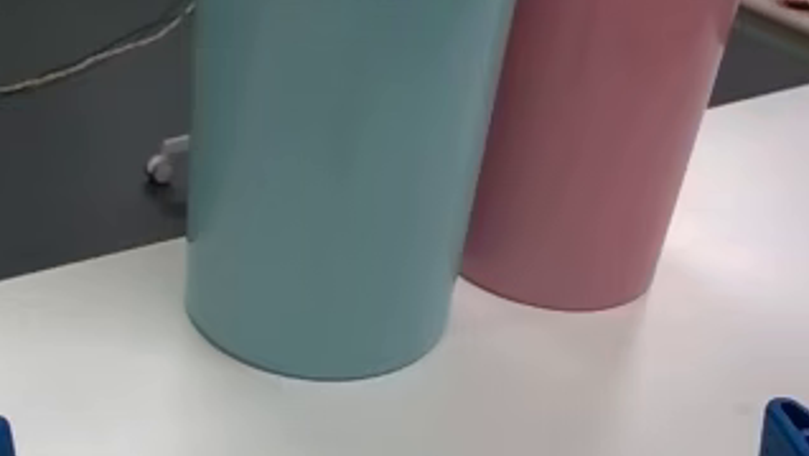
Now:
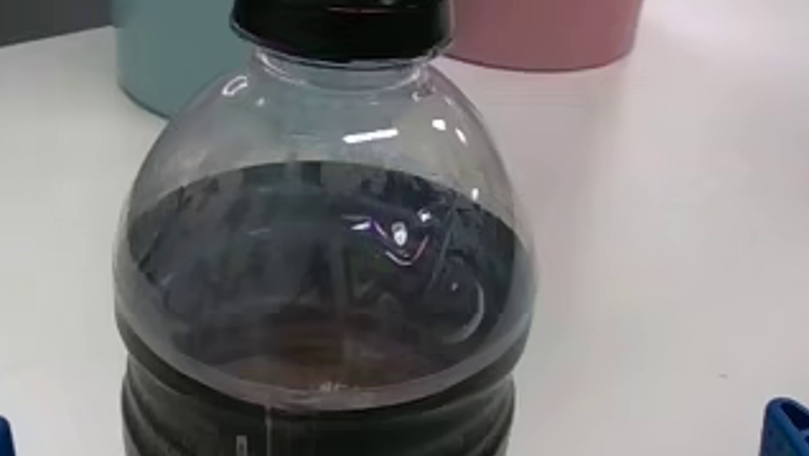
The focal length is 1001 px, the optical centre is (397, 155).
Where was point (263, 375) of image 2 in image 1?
out of view
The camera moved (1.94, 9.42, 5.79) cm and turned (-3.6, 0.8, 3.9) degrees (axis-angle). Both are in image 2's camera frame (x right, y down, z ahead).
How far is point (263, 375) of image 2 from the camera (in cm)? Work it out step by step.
In image 1: out of view, so can't triangulate
Depth by eye ≈ 13.9 cm
